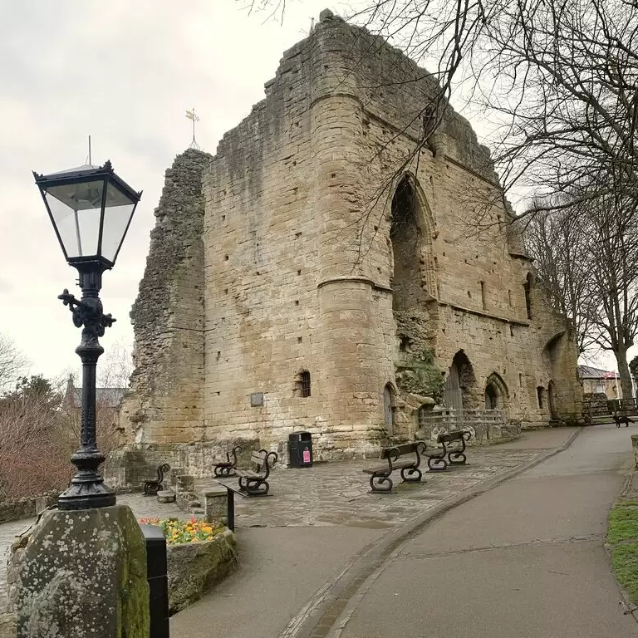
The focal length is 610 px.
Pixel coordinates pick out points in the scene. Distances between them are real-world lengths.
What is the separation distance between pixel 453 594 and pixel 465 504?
3962 mm

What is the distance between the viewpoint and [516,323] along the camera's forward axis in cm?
2607

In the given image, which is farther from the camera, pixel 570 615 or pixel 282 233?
pixel 282 233

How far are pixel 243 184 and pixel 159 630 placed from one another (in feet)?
65.6

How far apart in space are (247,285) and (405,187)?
6661 mm

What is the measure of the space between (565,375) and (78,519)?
94.6ft

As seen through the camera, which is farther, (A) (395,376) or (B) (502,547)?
(A) (395,376)

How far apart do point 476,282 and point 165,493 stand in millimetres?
15809

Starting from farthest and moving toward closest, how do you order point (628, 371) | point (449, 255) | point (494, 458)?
point (628, 371) > point (449, 255) > point (494, 458)

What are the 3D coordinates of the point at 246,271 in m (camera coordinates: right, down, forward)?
(-2.52, -1.66, 21.12)

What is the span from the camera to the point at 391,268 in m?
19.6

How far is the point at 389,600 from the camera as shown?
4768 mm

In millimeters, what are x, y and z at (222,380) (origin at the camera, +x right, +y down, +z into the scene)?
(-3378, 2128, 21283)

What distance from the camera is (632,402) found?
3003 centimetres

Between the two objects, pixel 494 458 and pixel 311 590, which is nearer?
pixel 311 590

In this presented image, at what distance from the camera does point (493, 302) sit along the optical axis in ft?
81.8

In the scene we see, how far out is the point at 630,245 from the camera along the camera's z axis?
843 cm

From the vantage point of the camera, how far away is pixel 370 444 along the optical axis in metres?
16.6

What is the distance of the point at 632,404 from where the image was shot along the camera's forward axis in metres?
29.9

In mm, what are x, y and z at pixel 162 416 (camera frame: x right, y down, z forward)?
(-5325, 3316, 20736)

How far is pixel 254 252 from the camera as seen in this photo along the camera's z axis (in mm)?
20991

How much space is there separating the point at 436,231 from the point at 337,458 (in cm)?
974

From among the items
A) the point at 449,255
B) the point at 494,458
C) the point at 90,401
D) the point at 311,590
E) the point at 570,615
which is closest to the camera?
the point at 90,401
